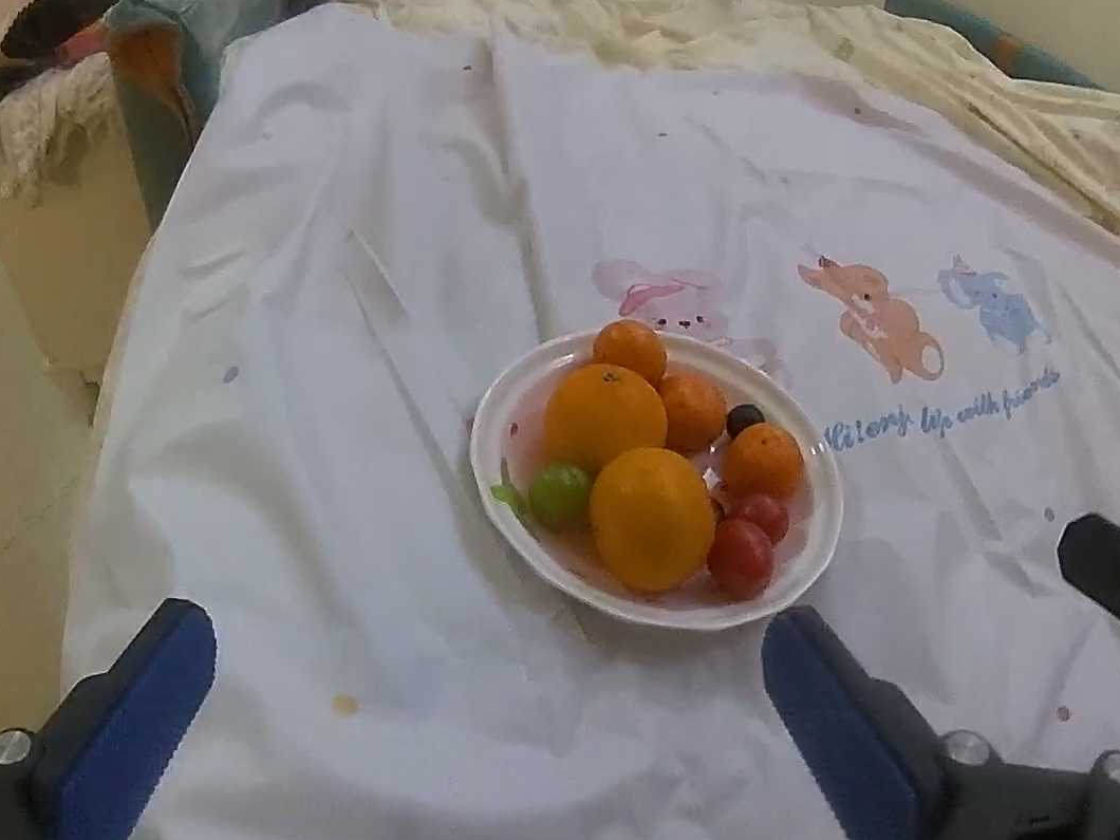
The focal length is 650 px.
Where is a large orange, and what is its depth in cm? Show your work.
Location: (602, 409)
Opposite edges: (543, 439), (657, 392)
Size in pixels = √((657 - 543)² + (439 - 392)²) = 123 px
Physical size ≈ 6.2 cm
Distance = focal length × physical size / size in pixels = 650 × 6.2 / 123 = 32.8 cm
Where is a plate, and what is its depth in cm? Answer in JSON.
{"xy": [509, 414], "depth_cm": 34.5}
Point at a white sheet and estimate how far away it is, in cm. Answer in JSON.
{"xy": [562, 800], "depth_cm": 21.7}
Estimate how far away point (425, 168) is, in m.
0.524
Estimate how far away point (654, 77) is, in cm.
75.3
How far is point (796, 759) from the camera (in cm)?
22.9
